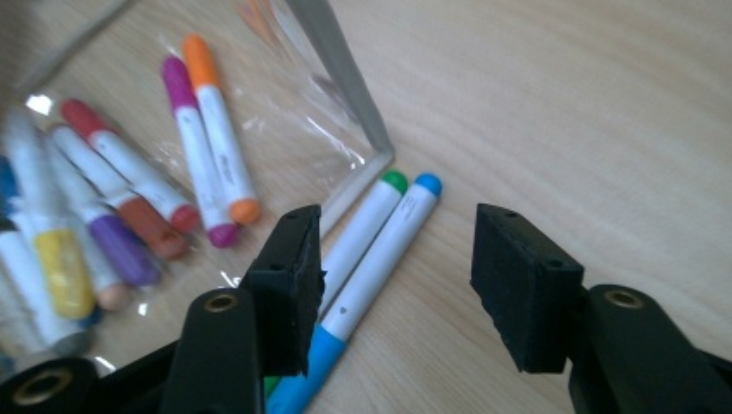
<question>Need depth of the blue-capped marker at [406, 214] from the camera.</question>
<answer>0.182 metres</answer>
<question>depth of the orange marker at [218, 130]</question>
<answer>0.210 metres</answer>
<question>Less than 0.3 metres between the lens and the green-capped marker at [368, 218]? Answer yes or no.</question>
<answer>Yes</answer>
<question>Estimate the camera's range to the surface at [145, 278].</question>
<answer>0.203 metres</answer>
